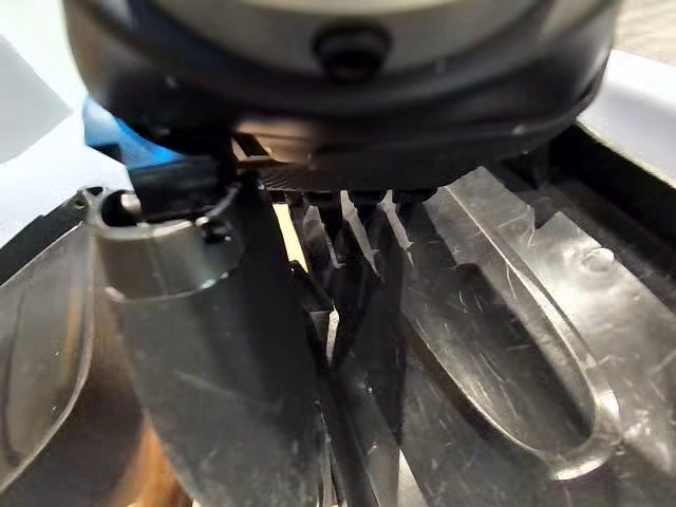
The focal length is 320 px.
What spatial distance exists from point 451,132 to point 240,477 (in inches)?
3.21

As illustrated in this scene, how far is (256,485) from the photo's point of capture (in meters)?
0.072

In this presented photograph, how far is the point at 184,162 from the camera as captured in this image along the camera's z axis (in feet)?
0.184

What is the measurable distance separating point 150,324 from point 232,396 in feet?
0.071

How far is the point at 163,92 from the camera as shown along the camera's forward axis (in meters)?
0.050

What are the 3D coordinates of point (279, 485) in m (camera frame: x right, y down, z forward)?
(-0.013, 0.053, 0.075)

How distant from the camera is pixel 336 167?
0.067 meters

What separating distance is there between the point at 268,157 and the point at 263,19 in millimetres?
24

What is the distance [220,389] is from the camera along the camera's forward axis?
2.49 inches

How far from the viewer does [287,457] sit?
7.5 cm

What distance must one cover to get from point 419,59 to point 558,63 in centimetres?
2.1

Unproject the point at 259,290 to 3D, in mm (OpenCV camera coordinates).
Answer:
(-16, 6, 65)

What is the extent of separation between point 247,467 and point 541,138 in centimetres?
8.8

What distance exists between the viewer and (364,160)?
0.063 meters

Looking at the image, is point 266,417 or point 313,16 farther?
point 266,417

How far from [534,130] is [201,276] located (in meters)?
0.064

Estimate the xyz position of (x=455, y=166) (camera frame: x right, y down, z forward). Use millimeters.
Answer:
(25, -20, 68)

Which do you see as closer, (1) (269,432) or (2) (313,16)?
(2) (313,16)

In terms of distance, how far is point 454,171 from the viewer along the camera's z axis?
0.071 metres

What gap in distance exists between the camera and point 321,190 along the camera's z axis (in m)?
0.082

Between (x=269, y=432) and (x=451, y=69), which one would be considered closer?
(x=451, y=69)
